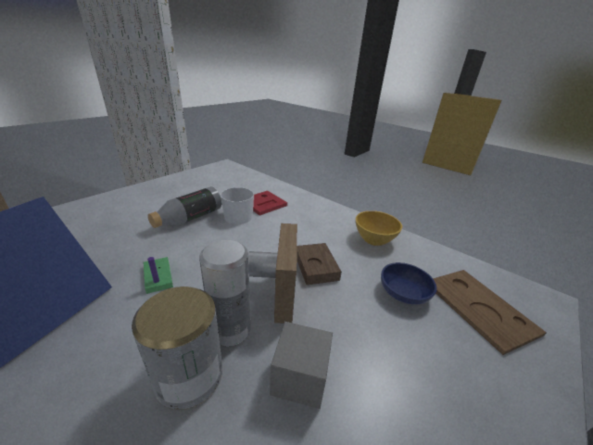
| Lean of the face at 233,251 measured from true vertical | 90 deg |
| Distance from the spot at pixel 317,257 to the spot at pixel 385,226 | 19.3 cm |
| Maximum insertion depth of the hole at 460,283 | 0.6 cm |
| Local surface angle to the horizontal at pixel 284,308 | 90 deg |
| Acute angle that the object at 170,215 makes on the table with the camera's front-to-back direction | 38 deg |
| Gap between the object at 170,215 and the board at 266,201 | 6.1 cm |
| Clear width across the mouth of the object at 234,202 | 6.7 cm |
